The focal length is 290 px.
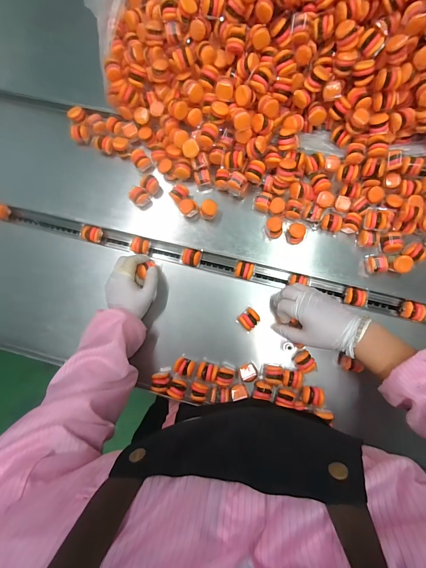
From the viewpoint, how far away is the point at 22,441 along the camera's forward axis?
338 mm

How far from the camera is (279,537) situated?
0.216 metres

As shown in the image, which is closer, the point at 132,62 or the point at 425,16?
the point at 425,16

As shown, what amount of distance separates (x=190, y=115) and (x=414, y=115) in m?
0.367

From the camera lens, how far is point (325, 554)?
0.705 feet

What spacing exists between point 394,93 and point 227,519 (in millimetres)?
610

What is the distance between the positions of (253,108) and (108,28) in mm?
300

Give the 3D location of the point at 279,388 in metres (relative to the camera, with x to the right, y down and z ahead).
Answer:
(0.112, 0.176, 0.492)

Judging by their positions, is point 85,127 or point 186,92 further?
point 85,127

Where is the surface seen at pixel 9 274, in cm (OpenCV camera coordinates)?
(-45.6, -2.2, 65.1)

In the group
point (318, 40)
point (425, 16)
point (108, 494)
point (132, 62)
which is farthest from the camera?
point (132, 62)

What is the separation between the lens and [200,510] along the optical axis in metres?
0.232

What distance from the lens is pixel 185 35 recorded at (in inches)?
19.69

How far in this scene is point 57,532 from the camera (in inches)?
7.94

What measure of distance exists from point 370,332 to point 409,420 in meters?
0.117

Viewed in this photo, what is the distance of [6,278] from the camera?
0.651 m

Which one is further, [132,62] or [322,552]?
[132,62]

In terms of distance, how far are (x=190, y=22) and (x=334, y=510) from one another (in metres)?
0.667

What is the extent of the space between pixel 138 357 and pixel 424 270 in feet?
1.748

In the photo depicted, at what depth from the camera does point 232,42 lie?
46.2 centimetres

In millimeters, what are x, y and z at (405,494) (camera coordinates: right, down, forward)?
(153, 167, 232)

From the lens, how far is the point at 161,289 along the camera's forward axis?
0.530 metres

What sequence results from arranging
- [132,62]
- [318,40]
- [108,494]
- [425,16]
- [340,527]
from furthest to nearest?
[132,62] → [318,40] → [425,16] → [108,494] → [340,527]
